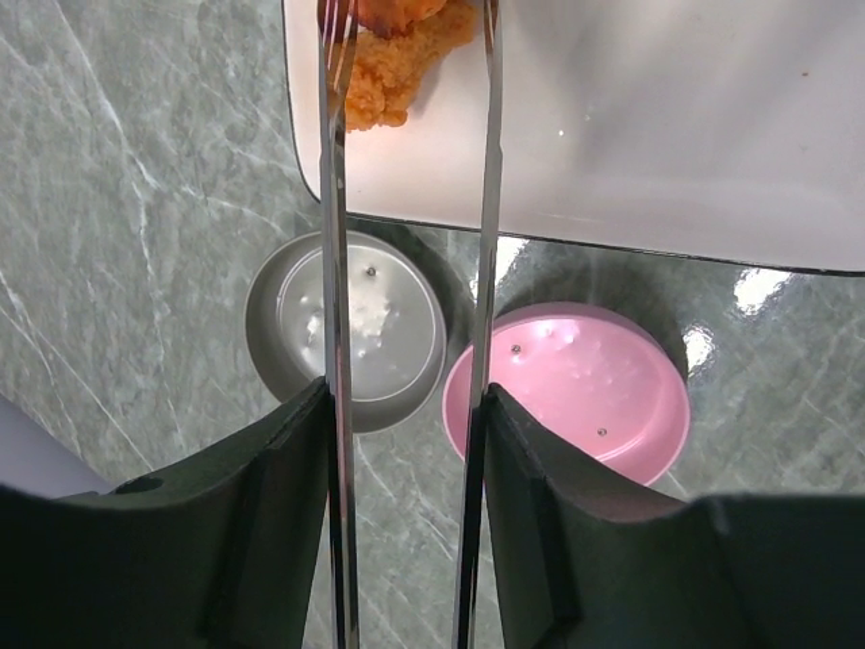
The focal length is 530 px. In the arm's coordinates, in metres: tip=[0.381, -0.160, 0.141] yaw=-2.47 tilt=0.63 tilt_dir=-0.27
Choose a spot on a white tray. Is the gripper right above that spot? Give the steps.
White tray: at (649, 121)
Spot straight below the gripper: (524, 273)
Gap right in the image ≈ 0.047 m
Gap up in the image ≈ 0.071 m
Image right, in the arm's axes = (cos(yaw), sin(yaw)) = (cos(-2.47), sin(-2.47)) = (-0.783, -0.622)
Image up, in the arm's axes = (-sin(yaw), cos(yaw)) = (0.622, -0.783)
Move = gap right * image right + gap up * image up = 0.047 * (-0.783, -0.622) + 0.071 * (0.622, -0.783) = (0.007, -0.085) m
Goal = tip + move = (0.381, -0.160) + (0.007, -0.085) = (0.388, -0.245) m
Distance to move = sqrt(0.007^2 + (-0.085)^2) = 0.085 m
Lined up (within 0.02 m)? 0.085 >= 0.02, so no
